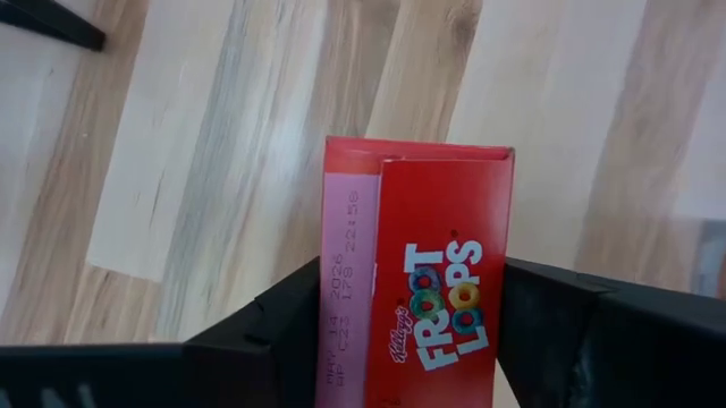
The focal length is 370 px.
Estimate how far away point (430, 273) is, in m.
0.086
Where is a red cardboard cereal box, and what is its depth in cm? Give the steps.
Pixel: (445, 196)
Edge pixels: (375, 276), (502, 285)
Span in the image = √((502 - 375)² + (285 - 276)²) = 127 px
Physical span ≈ 2.9 cm
Distance = focal length × physical span / span in the image = 370 × 2.9 / 127 = 8.4 cm
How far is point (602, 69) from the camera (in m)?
0.231
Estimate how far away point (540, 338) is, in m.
0.070
